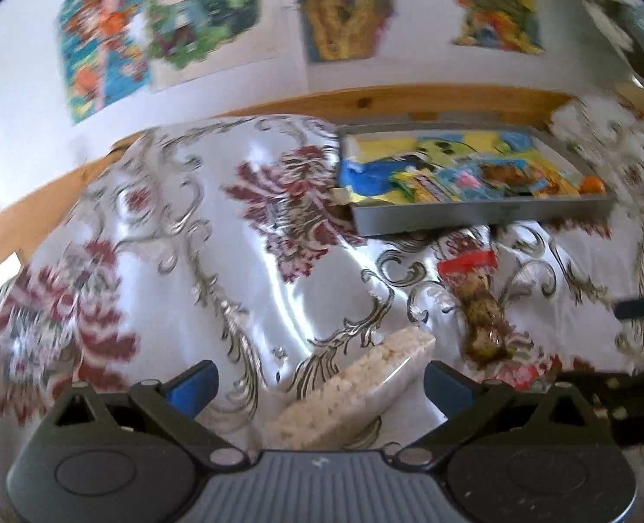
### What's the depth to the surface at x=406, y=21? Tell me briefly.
I'd estimate 47.7 centimeters.

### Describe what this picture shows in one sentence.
A robot gripper faces a shiny floral cloth holding a wrapped pale bar, a clear packet of round brown items with a red top, and a gray tray of colorful things, with children's artwork on the wall behind.

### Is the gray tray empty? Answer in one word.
No

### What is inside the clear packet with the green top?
The top is red; it holds round brown items.

